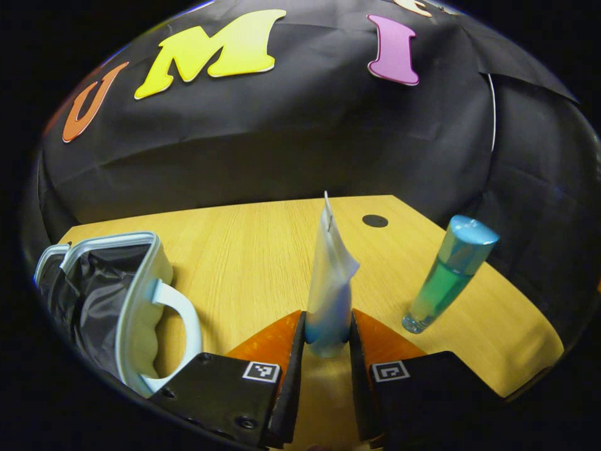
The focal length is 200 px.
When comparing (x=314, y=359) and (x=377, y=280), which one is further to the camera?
(x=377, y=280)

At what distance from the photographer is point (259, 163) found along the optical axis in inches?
15.90

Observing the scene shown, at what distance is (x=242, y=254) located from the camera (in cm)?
29.5

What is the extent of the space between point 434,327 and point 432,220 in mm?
542

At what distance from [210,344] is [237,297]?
3.02 inches

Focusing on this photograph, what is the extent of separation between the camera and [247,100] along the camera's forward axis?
321 millimetres

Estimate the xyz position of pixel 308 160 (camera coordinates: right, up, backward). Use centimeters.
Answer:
(1.4, 16.4, -41.7)

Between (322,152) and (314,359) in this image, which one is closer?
(314,359)

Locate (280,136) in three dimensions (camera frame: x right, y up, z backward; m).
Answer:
(-0.047, 0.211, -0.377)

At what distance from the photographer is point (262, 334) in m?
0.101

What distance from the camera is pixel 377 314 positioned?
189mm

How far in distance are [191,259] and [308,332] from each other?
244mm

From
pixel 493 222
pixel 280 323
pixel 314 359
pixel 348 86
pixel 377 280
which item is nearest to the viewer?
pixel 280 323

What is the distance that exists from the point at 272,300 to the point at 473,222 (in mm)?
219

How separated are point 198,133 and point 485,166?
0.902 m

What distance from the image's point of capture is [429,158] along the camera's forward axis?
44.7cm

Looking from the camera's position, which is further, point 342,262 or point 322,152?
point 322,152

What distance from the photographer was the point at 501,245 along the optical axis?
1.318 ft

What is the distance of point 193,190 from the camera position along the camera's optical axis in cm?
40.5

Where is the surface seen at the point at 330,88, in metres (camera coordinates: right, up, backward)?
(0.050, 0.337, -0.330)

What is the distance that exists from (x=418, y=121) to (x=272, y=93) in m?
0.376

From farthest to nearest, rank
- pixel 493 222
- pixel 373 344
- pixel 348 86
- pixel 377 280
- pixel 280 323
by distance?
pixel 493 222, pixel 348 86, pixel 377 280, pixel 280 323, pixel 373 344

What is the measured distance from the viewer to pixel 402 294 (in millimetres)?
211
